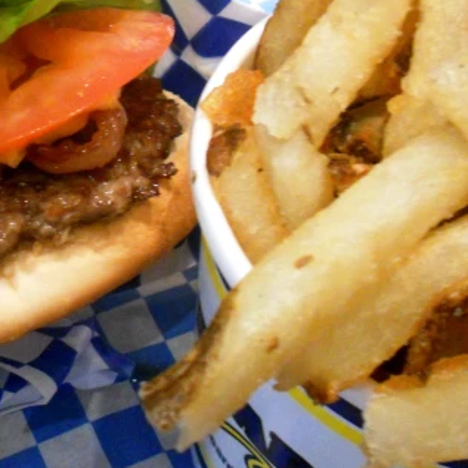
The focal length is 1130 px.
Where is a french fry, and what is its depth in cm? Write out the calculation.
Location: (313, 279)
Edge pixels: (157, 424), (464, 143)
Size in pixels = √((464 - 157)² + (424 - 143)²) = 416 px
Real size ≈ 5.9 cm
Depth = focal length · real size / size in pixels = 1130 · 5.9 / 416 = 16.0 cm
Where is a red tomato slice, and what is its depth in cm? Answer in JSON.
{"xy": [25, 87], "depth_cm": 25.1}
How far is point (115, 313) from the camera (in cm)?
28.6
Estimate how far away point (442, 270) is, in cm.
16.6
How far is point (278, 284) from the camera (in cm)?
15.9
